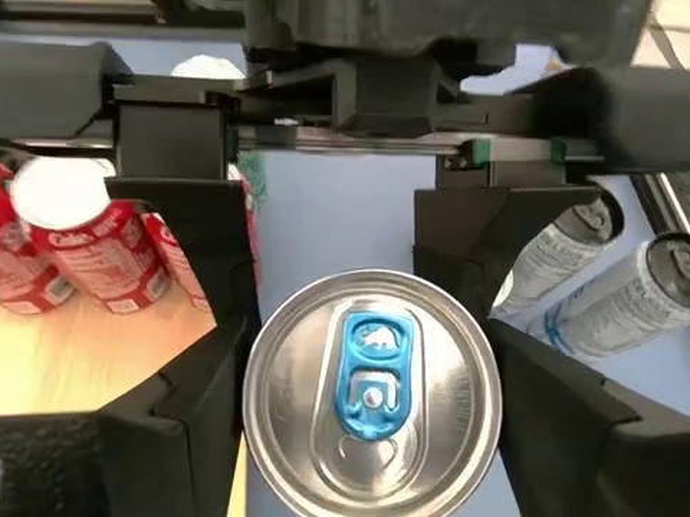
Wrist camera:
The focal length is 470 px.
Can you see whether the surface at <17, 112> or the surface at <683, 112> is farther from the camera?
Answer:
surface at <683, 112>
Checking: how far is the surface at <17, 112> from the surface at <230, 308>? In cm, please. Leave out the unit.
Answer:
6.6
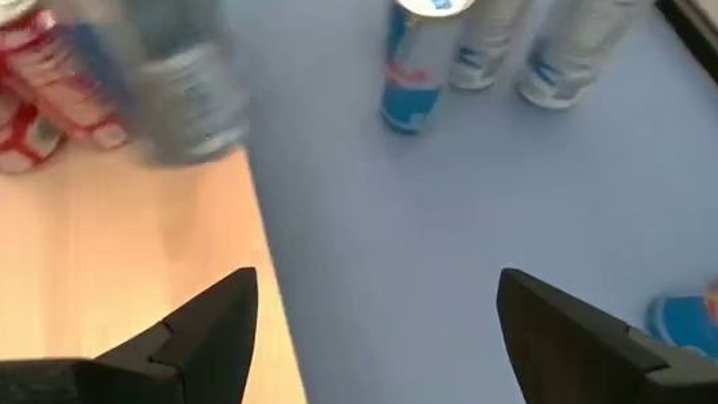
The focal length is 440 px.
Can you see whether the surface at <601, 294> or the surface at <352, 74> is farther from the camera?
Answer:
surface at <352, 74>
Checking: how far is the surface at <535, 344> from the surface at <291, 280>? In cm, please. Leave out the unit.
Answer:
26.6
